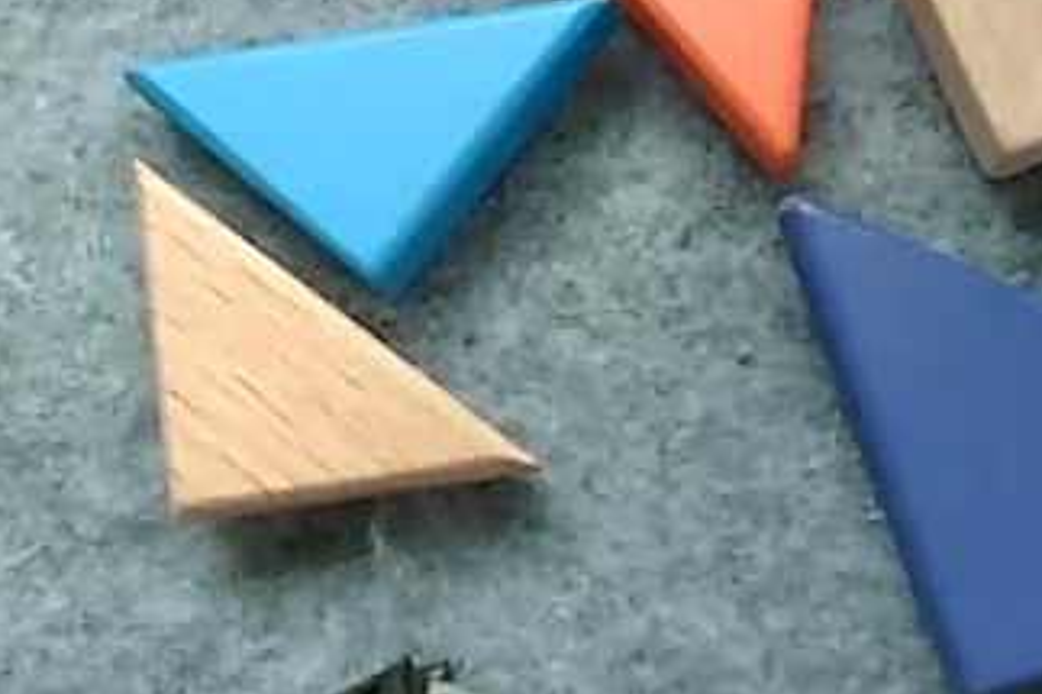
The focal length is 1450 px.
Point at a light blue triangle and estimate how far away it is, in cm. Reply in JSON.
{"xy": [379, 124], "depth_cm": 13.5}
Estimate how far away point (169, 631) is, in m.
0.144
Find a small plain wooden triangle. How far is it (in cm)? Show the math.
Location: (272, 363)
Opposite edges: (188, 515), (340, 311)
Span in the image = sqrt((340 - 188)^2 + (515 - 311)^2) = 254 px
Physical span ≈ 2.4 cm
Depth = focal length * physical span / span in the image = 1450 * 2.4 / 254 = 13.7 cm
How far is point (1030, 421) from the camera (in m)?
0.124
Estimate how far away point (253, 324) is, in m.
0.135
